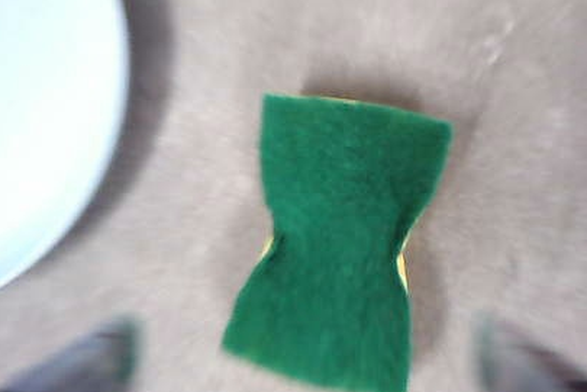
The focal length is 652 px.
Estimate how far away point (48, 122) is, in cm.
27.4
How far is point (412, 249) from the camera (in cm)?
25.6
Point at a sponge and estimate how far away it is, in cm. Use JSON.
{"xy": [335, 243], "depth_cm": 22.6}
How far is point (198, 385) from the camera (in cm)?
26.6
